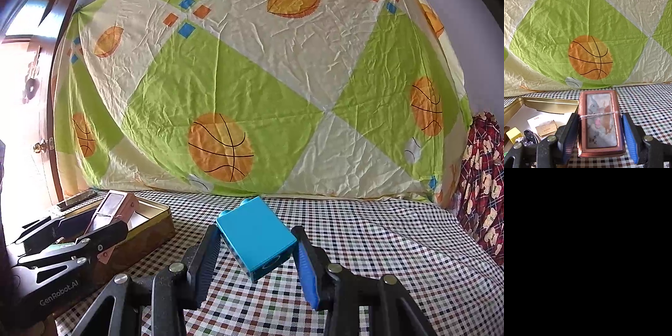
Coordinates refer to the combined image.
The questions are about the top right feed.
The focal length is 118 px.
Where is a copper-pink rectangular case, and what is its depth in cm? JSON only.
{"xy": [600, 108], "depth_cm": 11.8}
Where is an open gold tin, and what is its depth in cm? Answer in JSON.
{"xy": [549, 102], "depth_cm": 29.1}
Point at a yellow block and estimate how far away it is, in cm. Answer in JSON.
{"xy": [513, 134], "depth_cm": 17.6}
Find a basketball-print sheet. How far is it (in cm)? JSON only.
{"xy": [584, 22], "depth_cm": 34.9}
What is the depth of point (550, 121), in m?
0.199
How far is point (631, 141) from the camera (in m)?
0.079
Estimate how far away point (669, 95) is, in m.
0.395
